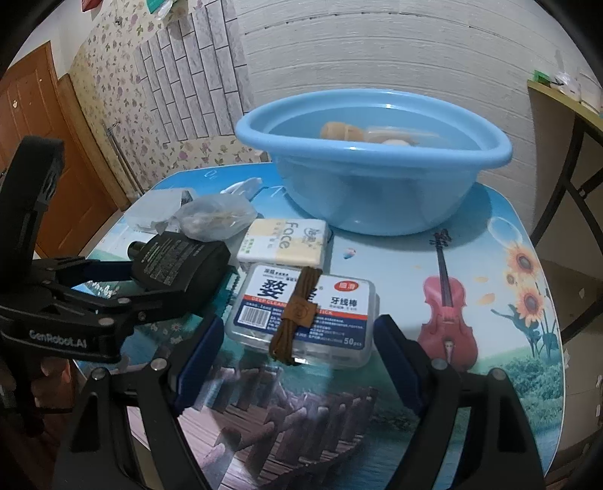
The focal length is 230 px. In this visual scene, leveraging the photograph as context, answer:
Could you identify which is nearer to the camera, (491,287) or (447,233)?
(491,287)

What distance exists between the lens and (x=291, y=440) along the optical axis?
0.10m

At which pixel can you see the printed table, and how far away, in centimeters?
(471,264), 15.4 centimeters

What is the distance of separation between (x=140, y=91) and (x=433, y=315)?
4.551 ft

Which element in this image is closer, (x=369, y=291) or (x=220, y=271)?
(x=369, y=291)

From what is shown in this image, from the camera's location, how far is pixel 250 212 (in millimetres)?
191

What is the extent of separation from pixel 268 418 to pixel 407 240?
16.9 centimetres

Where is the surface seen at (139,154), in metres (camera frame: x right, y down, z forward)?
(-1.027, -0.641, 1.122)

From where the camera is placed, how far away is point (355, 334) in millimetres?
109

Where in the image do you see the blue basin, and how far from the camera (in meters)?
[373, 189], 0.137 meters

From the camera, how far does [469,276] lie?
0.15 metres

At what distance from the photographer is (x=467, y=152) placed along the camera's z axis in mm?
88

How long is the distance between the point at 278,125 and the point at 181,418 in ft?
0.94

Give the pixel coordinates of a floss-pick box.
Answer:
[342, 321]

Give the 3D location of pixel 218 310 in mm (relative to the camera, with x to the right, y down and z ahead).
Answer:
(-60, 41, 161)

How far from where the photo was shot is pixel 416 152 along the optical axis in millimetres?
91

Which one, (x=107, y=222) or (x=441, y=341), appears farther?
(x=107, y=222)

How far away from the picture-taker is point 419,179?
0.392ft

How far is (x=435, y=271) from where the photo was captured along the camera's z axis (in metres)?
0.16

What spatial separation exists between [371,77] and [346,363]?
2.302 feet
